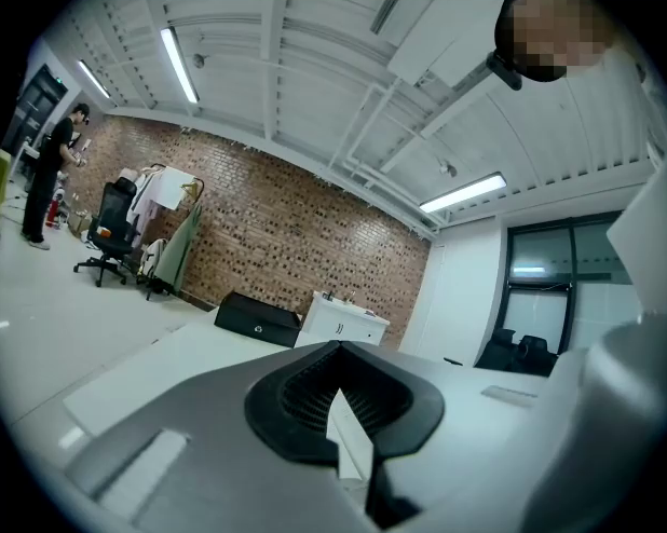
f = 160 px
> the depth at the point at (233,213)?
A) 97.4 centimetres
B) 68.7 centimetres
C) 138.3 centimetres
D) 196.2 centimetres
D
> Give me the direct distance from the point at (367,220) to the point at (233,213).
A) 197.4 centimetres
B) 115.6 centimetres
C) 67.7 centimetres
A
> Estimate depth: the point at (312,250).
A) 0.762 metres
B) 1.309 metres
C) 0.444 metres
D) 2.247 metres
D
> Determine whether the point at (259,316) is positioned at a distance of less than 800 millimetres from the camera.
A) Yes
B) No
A
